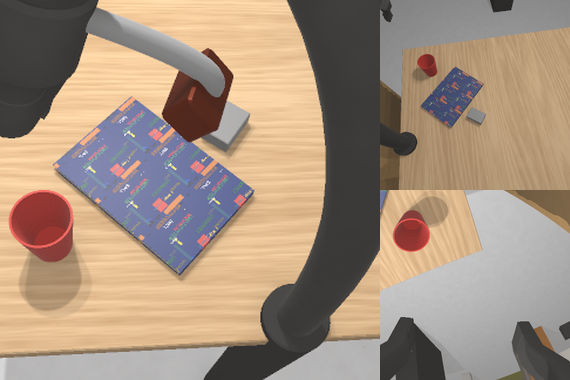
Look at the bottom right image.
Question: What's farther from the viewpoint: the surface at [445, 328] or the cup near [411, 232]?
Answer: The surface at [445, 328]

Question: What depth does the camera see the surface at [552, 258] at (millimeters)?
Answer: 1810 mm

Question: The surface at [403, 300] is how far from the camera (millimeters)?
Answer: 1659 mm

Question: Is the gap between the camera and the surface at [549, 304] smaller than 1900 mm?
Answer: No

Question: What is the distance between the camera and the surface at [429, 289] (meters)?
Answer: 1.653 m

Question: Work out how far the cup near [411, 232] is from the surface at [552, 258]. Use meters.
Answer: 1.701 m

